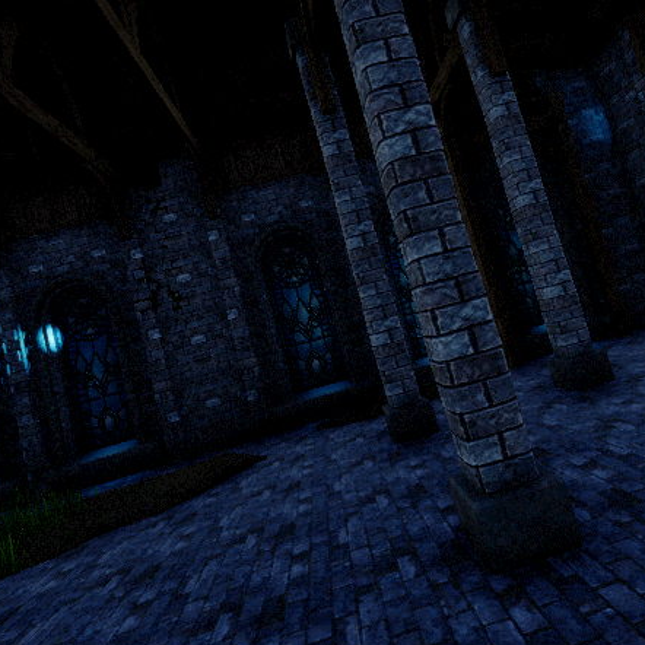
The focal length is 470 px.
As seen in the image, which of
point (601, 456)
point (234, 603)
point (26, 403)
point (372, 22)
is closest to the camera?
point (372, 22)

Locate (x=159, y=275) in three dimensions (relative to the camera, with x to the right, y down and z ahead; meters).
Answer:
(-3.82, -1.17, 11.29)

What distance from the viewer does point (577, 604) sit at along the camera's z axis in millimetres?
2928

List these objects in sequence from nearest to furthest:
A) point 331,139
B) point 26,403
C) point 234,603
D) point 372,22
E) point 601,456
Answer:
1. point 372,22
2. point 234,603
3. point 601,456
4. point 331,139
5. point 26,403

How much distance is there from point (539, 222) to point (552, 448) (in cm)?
396

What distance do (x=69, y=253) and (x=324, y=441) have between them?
24.5ft

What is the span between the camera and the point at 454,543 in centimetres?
407

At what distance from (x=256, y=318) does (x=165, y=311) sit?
2.11 m

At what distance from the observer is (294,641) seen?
3473 millimetres

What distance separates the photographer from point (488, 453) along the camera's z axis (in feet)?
11.6

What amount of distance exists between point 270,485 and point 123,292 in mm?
6389

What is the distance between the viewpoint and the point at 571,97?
37.4 feet

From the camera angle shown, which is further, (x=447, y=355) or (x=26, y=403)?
(x=26, y=403)

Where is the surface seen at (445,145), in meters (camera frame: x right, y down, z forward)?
(3.05, -4.39, 10.97)

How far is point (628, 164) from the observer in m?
11.1

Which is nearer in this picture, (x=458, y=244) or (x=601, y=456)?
(x=458, y=244)

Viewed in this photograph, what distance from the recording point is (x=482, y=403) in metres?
3.54

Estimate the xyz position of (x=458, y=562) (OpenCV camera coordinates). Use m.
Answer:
(1.08, 1.85, 3.77)

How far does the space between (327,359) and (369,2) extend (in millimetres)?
8796

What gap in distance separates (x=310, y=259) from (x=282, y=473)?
222 inches

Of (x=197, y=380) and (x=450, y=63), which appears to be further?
(x=197, y=380)

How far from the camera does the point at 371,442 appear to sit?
8010mm

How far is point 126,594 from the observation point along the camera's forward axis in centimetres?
506
